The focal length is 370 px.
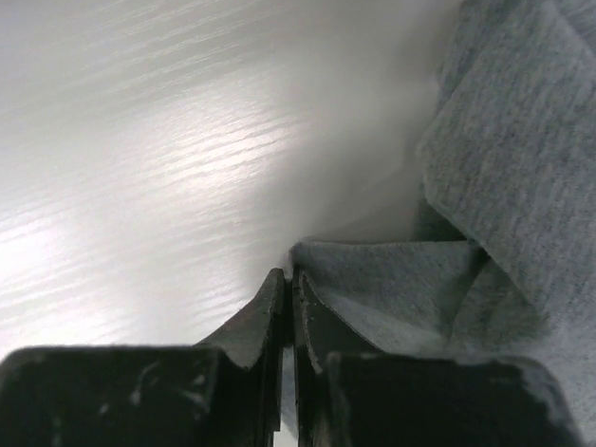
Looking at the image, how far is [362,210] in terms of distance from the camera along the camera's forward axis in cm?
14.2

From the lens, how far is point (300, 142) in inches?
5.35

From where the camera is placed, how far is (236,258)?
15.0cm

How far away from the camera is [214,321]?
15.8 cm

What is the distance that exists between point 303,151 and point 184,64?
51mm

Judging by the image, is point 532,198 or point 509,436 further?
point 532,198

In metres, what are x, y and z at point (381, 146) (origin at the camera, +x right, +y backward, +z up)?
(0.030, -0.135, 0.028)

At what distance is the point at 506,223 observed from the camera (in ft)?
0.353

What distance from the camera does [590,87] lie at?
102 millimetres

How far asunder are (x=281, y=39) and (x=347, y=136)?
4.0cm

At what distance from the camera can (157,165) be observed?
141 mm

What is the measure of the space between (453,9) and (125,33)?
0.111 m

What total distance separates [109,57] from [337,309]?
0.408 feet

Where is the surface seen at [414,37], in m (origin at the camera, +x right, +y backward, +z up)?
(0.039, -0.124, 0.063)

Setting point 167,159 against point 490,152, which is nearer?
point 490,152

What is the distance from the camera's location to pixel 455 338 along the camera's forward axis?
139 mm

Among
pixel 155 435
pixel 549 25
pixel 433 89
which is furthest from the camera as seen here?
pixel 433 89

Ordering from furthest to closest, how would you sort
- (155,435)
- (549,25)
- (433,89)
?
(433,89)
(549,25)
(155,435)

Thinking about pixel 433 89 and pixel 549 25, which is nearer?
pixel 549 25

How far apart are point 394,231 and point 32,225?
0.476 ft

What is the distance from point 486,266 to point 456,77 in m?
0.064

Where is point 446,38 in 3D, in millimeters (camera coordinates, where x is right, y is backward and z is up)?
(50, -124, 62)

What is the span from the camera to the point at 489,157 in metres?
0.108
